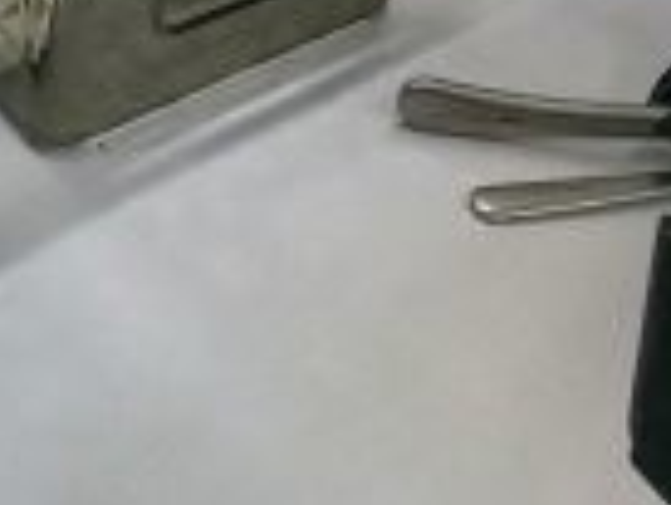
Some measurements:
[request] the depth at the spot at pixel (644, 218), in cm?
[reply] The spot at pixel (644, 218) appears at a camera distance of 34.1 cm.
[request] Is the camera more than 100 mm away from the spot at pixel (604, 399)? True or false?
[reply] true
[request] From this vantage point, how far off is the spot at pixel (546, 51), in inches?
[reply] Along the camera's viewing axis, the spot at pixel (546, 51) is 15.3 in out.
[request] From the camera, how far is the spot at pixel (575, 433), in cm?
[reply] The camera sees the spot at pixel (575, 433) at a depth of 27.9 cm.
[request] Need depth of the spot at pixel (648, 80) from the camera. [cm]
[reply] The spot at pixel (648, 80) appears at a camera distance of 39.1 cm.
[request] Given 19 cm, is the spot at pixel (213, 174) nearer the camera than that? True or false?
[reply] false
